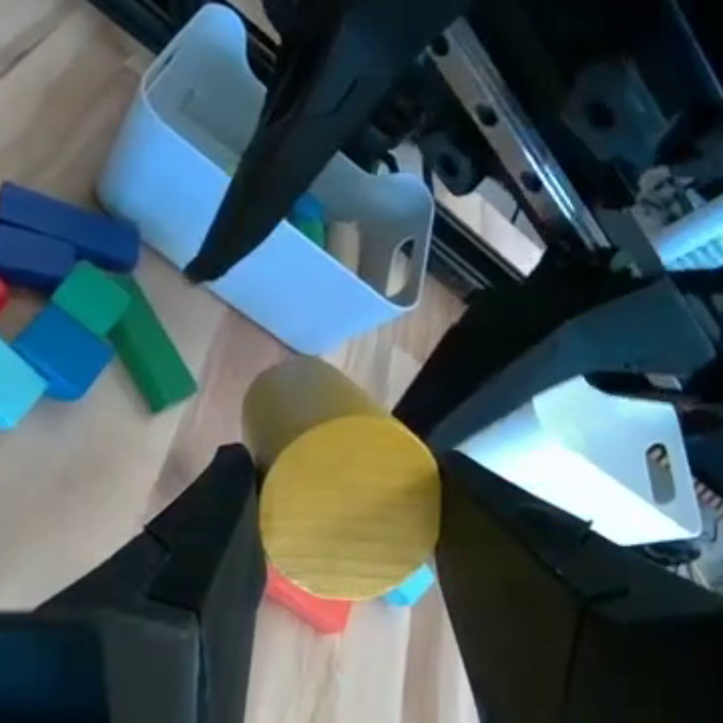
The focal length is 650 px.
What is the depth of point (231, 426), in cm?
37.3
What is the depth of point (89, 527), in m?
0.295
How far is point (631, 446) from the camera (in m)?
0.555
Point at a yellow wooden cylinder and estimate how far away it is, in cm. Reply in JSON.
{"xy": [348, 511], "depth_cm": 9.7}
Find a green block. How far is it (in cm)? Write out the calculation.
Position in the image: (89, 294)
Opposite edges: (67, 278), (119, 319)
Size in pixels = √((119 − 67)² + (319 − 278)²) = 66 px
Physical size ≈ 3.1 cm
Depth = focal length × physical size ÷ size in pixels = 650 × 3.1 ÷ 66 = 30.5 cm
